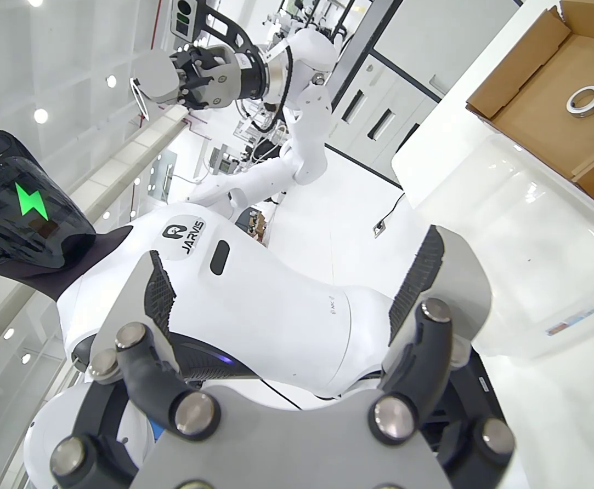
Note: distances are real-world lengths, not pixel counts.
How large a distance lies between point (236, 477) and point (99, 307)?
38.8 centimetres

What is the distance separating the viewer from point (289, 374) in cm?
44.6

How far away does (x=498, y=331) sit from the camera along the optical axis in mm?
386

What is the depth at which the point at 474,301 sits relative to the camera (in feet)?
0.252

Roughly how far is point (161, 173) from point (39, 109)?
2086 millimetres

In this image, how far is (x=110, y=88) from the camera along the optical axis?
383.6cm

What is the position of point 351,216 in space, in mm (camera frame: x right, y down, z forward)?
(502, -268, 2576)

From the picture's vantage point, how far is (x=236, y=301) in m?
0.392

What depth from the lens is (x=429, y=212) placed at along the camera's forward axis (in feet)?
2.046

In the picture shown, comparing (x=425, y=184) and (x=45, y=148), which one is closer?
(x=425, y=184)

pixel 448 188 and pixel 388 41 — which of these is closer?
pixel 448 188

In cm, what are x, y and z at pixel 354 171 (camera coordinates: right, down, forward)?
(61.5, -82.7, 295.7)

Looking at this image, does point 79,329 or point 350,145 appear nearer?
point 79,329

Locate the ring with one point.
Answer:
(584, 102)

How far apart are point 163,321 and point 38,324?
499.5 centimetres

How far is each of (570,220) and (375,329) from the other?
0.342 meters

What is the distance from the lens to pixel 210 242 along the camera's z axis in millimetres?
408

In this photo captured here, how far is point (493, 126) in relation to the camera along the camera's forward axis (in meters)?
0.451
